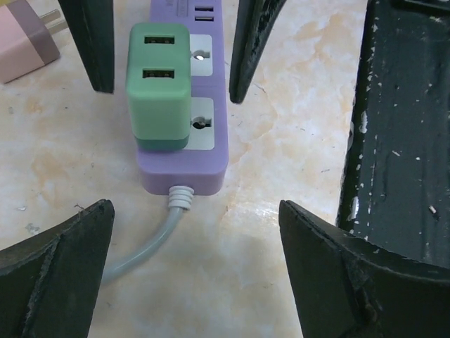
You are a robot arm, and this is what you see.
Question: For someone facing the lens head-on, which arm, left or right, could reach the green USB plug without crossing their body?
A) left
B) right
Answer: B) right

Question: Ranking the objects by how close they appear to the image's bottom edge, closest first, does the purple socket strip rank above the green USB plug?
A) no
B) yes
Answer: B) yes

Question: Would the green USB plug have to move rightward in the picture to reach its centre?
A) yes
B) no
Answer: A) yes

